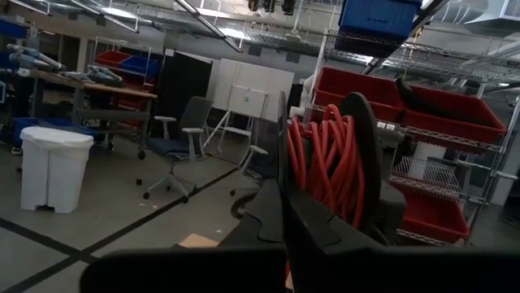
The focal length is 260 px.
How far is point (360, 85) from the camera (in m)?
1.893
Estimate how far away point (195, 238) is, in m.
0.719
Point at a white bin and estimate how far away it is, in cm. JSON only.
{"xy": [51, 166], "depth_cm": 196.4}
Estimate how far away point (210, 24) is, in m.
4.752
